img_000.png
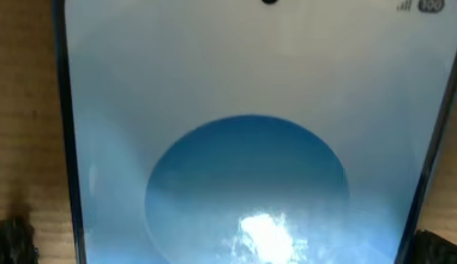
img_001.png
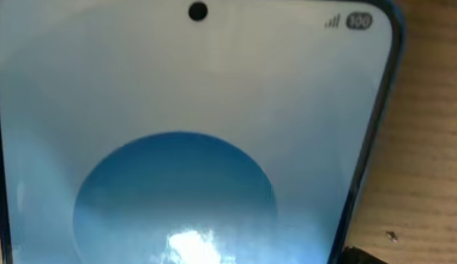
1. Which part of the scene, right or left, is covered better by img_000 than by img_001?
left
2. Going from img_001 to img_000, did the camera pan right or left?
left
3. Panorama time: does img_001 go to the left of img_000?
no
